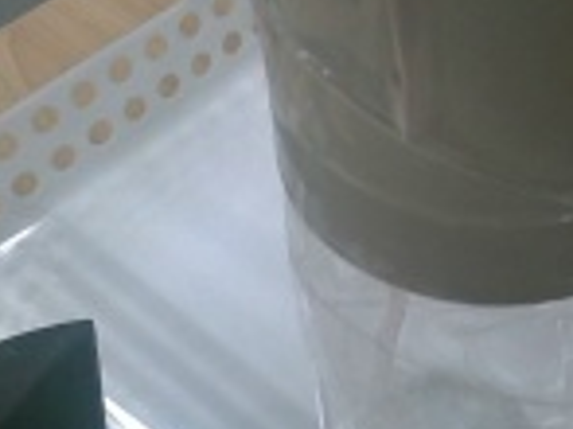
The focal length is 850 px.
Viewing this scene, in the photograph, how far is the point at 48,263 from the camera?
267 mm

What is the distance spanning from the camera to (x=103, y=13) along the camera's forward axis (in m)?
0.35

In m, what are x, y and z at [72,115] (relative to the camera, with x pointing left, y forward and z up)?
(0.063, 0.271, 0.029)

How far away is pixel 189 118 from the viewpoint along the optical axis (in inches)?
11.83

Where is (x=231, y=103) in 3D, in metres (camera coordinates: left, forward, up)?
(0.017, 0.305, 0.038)

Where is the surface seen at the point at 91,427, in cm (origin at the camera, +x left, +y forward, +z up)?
(2.0, 9.1, -2.2)

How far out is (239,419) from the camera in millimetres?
227

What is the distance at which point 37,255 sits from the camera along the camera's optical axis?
0.27 metres

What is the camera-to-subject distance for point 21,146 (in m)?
0.26

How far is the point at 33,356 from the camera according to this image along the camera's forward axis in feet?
0.28

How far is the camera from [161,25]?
281 millimetres

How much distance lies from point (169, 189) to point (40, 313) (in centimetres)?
5.6

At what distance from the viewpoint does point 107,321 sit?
25.2 cm
